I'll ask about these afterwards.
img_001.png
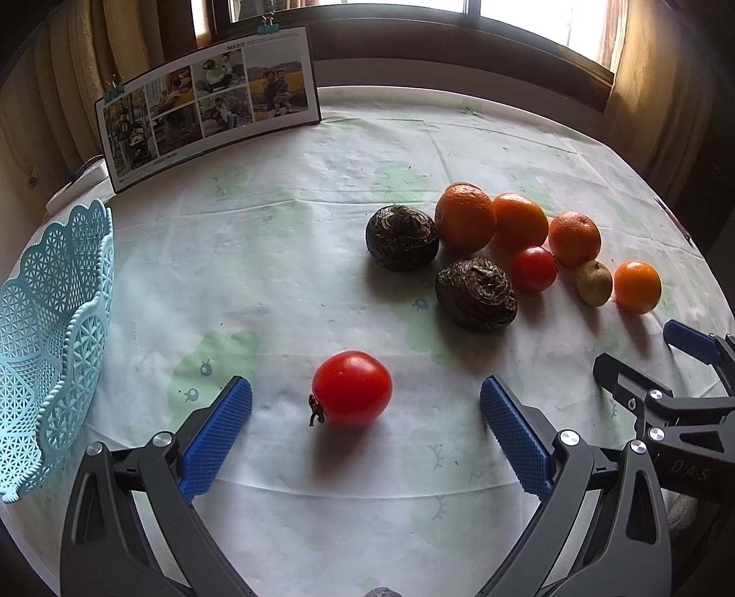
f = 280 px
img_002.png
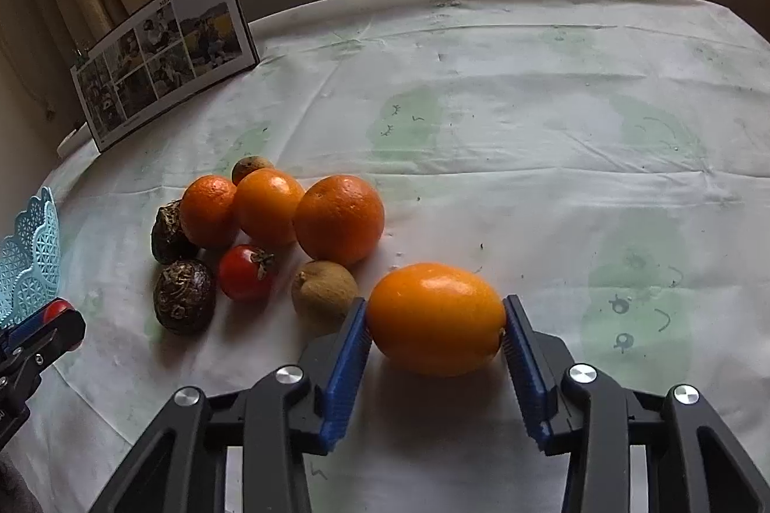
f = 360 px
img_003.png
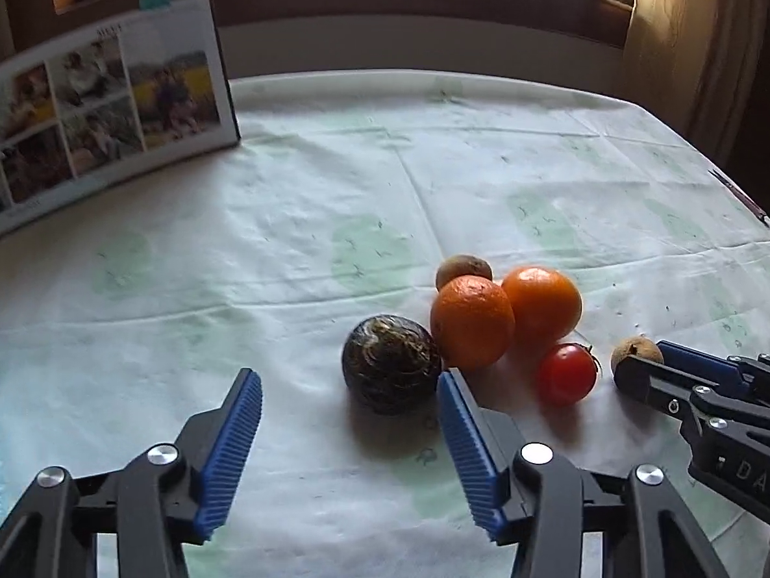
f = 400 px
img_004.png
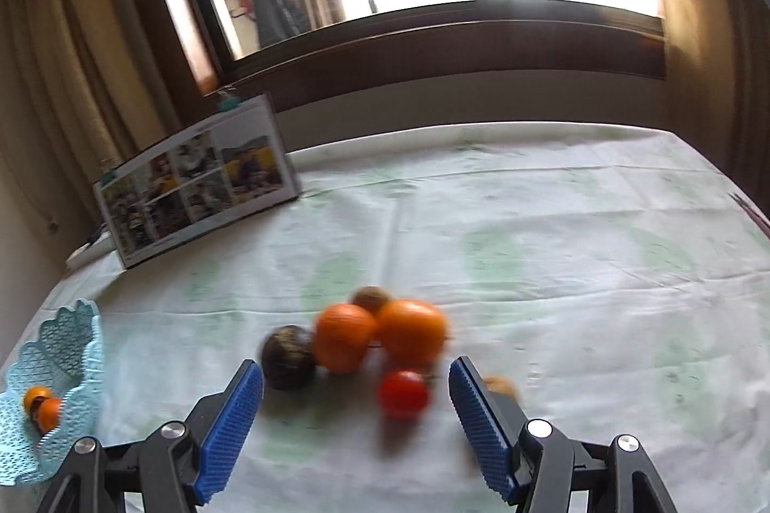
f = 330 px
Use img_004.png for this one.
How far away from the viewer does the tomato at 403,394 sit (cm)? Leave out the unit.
15.2
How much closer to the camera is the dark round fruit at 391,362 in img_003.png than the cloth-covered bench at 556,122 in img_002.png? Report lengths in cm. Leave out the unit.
4.3
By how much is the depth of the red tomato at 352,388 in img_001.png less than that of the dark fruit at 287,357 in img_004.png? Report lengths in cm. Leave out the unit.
9.5
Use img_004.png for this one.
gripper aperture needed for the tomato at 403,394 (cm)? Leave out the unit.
2.6
